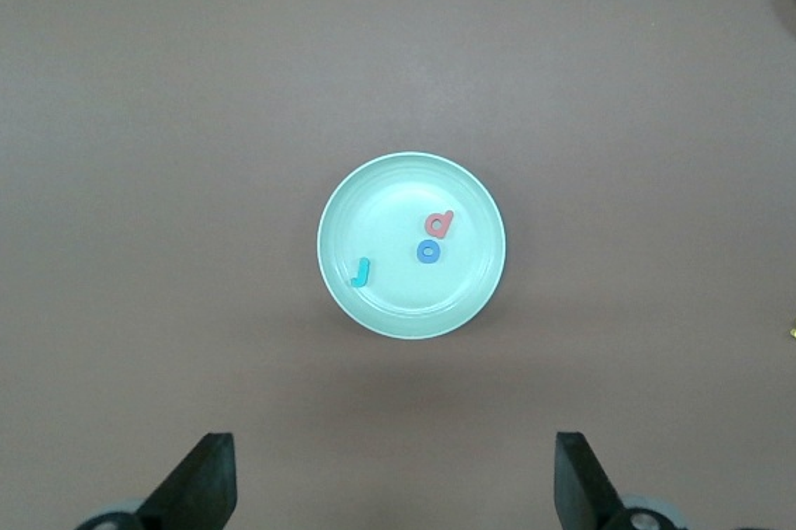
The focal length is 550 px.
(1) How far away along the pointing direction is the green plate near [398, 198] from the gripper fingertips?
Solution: Looking down the gripper's axis, the fingertips are behind the green plate near [398, 198] by 16.8 inches.
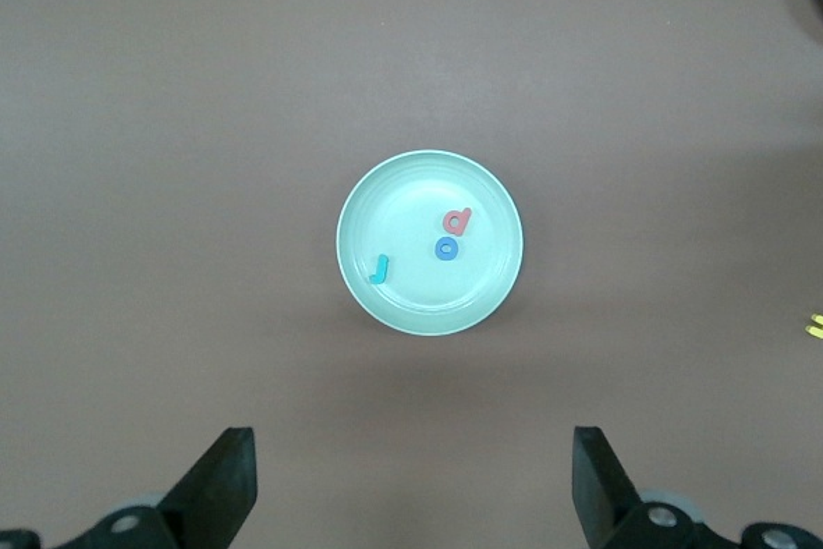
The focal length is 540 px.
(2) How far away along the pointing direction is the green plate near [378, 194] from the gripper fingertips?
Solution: Looking down the gripper's axis, the fingertips are behind the green plate near [378, 194] by 16.7 inches.
